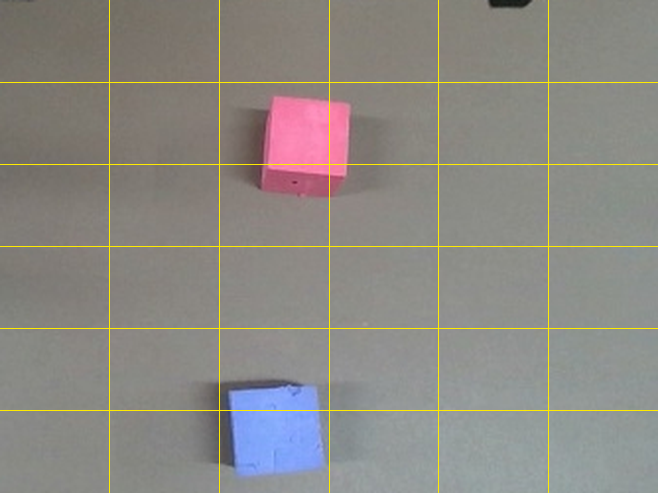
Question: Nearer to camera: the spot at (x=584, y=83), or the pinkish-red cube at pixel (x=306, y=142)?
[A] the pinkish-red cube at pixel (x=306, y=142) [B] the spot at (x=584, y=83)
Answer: A

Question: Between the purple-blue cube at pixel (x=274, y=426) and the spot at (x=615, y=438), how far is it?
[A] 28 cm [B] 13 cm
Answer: A

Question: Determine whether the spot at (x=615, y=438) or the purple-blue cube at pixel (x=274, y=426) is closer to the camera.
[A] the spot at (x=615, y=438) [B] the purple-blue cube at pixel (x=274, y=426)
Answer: B

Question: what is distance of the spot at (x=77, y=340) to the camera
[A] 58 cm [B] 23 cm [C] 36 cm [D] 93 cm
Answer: A

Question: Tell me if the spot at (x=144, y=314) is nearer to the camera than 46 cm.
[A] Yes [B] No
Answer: B

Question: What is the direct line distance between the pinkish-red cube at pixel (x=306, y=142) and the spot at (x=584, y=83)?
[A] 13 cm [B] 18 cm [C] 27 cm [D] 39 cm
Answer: C

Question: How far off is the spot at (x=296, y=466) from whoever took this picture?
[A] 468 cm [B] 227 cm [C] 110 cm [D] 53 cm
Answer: D

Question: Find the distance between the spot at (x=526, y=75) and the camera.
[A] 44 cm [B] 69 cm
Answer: B

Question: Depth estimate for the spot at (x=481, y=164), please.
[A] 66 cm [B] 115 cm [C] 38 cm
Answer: A

